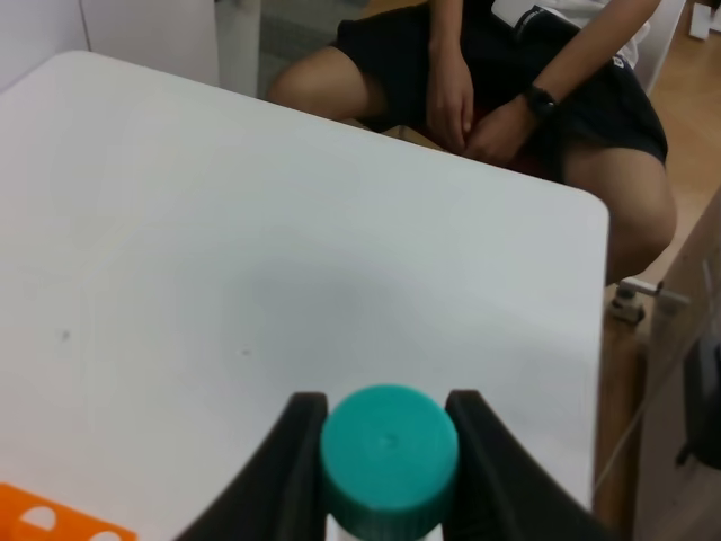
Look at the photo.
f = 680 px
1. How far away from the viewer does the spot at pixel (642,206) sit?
95.3 cm
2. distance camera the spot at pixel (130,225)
53.2 cm
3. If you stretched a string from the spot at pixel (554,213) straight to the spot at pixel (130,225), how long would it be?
36.4 cm
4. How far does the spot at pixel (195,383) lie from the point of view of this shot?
43.7 cm
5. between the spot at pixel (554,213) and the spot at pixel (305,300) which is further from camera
the spot at pixel (554,213)
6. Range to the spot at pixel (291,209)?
57.3 cm
